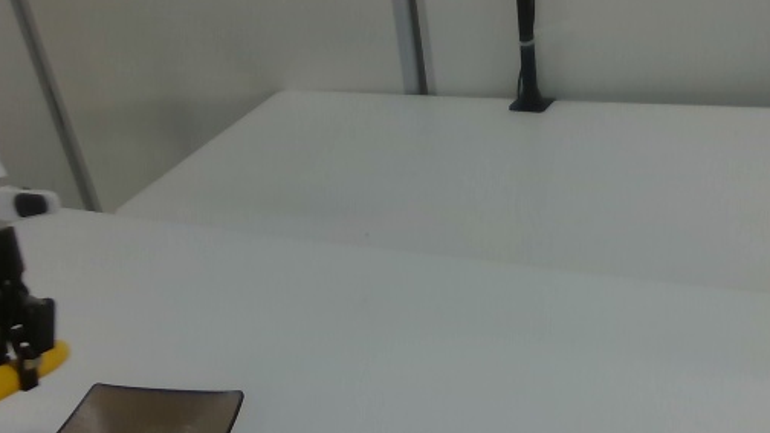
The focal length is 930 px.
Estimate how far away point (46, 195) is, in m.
0.982
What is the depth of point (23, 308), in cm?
100.2
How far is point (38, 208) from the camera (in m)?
0.981
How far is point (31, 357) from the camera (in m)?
1.010
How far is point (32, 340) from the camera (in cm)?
98.8
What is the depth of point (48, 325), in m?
1.000
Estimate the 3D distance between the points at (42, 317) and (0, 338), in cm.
8.1
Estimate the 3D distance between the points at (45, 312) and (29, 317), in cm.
1.6
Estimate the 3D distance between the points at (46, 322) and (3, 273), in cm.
6.7
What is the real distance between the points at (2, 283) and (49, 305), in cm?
5.3
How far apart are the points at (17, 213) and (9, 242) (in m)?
0.035
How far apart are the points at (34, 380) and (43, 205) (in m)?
0.191
